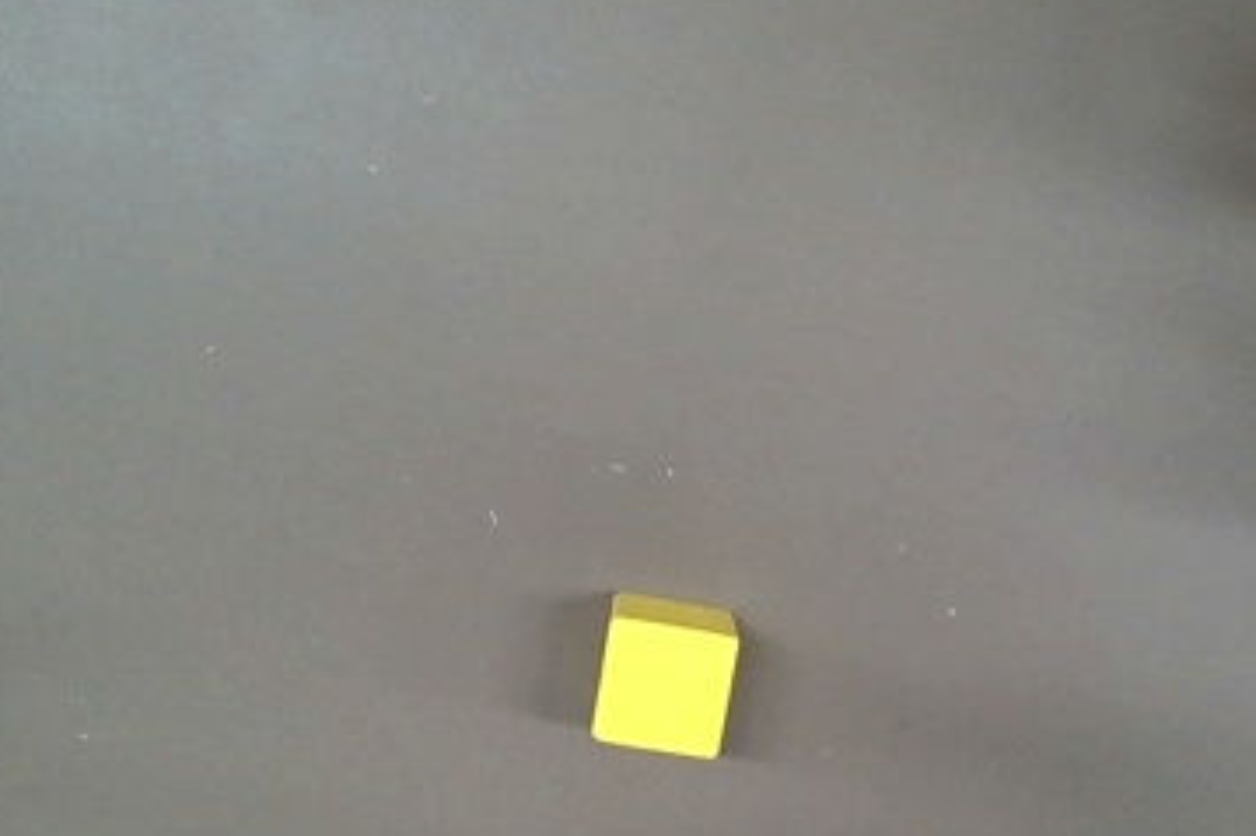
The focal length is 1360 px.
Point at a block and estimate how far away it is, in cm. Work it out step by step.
Pixel: (673, 652)
Edge pixels: (655, 748), (679, 604)
Apparent size = √((679 - 655)² + (748 - 604)²) = 146 px
Real size ≈ 5.7 cm
Distance from the camera = focal length × real size / apparent size = 1360 × 5.7 / 146 = 53.1 cm
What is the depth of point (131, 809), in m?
0.566
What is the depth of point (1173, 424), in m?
0.561
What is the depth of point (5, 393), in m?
0.533
